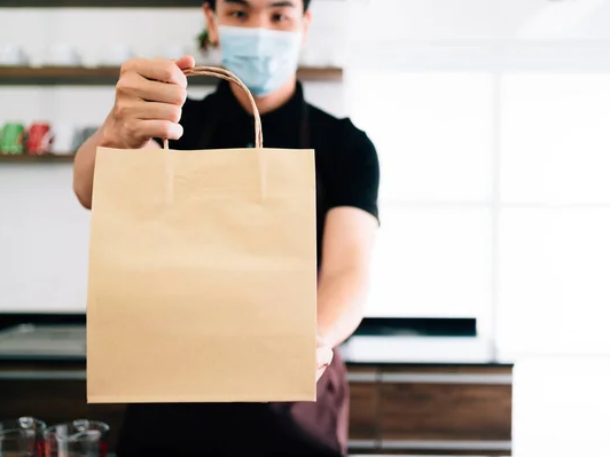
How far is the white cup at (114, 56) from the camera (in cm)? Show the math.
Endpoints: (101, 55), (132, 55)
Physical span: about 13.7 cm
Span in pixels = 132 - 101 = 31 px
Focal length: about 570 px
Distance from the camera = focal length * physical span / span in pixels = 570 * 13.7 / 31 = 251.9 cm
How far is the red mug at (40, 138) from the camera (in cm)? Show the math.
Endpoints: (39, 121), (39, 154)
Physical span: about 14.6 cm
Span in pixels = 154 - 121 = 33 px
Distance from the camera = focal length * physical span / span in pixels = 570 * 14.6 / 33 = 252.2 cm
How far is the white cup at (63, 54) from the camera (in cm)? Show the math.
Endpoints: (46, 60), (81, 60)
Physical span: about 15.5 cm
Span in pixels = 81 - 46 = 35 px
Distance from the camera = focal length * physical span / span in pixels = 570 * 15.5 / 35 = 252.4 cm
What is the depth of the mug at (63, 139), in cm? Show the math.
Endpoints: (63, 120), (63, 154)
Physical span: about 15.0 cm
Span in pixels = 154 - 120 = 34 px
Distance from the camera = focal length * physical span / span in pixels = 570 * 15.0 / 34 = 251.5 cm
